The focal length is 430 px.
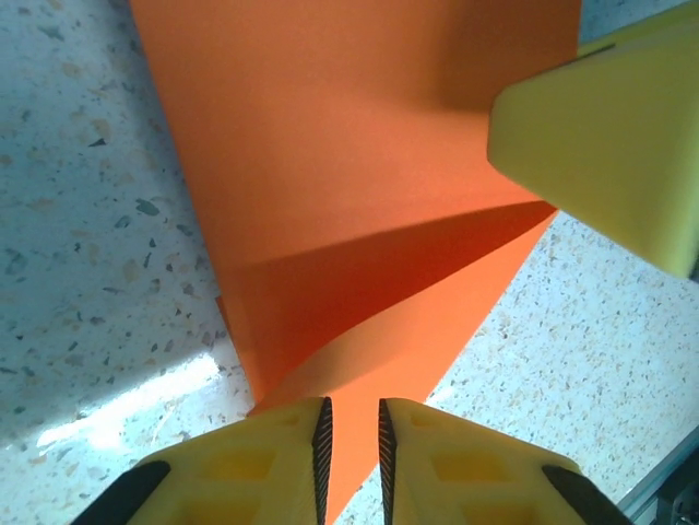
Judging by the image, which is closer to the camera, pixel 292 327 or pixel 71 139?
pixel 71 139

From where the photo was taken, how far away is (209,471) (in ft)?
0.207

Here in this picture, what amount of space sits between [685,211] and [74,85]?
0.354ft

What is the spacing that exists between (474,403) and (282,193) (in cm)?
12.3

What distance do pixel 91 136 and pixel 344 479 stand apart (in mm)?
118

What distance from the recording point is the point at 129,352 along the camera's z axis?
0.100 meters

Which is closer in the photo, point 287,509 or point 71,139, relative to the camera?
point 287,509

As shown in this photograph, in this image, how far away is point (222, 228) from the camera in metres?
0.097

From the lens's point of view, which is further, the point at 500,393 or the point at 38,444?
the point at 500,393

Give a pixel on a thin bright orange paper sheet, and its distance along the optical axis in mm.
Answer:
[360,164], 100 mm

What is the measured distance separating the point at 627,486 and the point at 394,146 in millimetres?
295

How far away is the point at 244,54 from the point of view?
85 mm

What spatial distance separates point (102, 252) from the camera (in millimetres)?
93

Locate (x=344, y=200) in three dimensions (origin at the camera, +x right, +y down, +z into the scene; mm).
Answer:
(-1, -15, 102)

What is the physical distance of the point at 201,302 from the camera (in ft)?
0.349

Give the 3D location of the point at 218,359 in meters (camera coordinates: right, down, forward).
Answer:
(-0.034, 0.026, 0.112)

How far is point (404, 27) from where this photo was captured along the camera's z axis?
0.091m

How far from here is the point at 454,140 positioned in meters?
0.102
